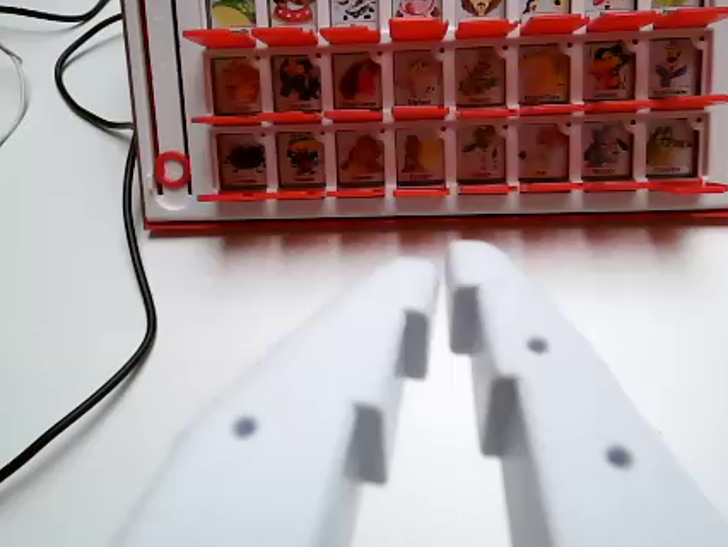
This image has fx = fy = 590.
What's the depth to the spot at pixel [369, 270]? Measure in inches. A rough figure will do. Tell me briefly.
12 inches, roughly.
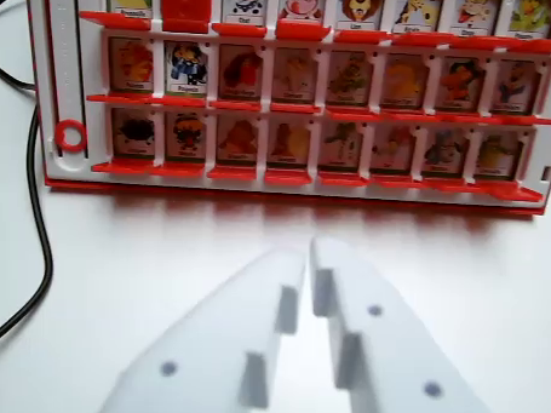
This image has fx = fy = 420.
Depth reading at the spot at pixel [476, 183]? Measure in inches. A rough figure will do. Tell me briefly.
It's roughly 10 inches from the lens.
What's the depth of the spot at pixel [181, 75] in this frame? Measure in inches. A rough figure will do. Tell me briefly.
I'd estimate 10 inches.
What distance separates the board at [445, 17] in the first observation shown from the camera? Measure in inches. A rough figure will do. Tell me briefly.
Looks like 11 inches.
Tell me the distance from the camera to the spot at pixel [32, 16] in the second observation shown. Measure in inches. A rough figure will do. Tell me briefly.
Looks like 9 inches.
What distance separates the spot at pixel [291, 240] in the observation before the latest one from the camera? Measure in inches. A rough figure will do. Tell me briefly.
12 inches from the camera.
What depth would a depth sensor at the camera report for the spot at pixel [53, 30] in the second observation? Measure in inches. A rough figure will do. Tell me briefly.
Somewhere near 9 inches.
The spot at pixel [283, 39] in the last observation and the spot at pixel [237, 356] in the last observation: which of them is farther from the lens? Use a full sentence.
The spot at pixel [283, 39] in the last observation is the farther one.
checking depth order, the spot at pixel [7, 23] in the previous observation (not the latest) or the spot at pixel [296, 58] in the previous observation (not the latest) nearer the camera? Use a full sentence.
I'd say the spot at pixel [296, 58] in the previous observation (not the latest).
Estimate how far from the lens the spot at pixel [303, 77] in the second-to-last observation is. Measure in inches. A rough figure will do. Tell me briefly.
That's 12 inches.
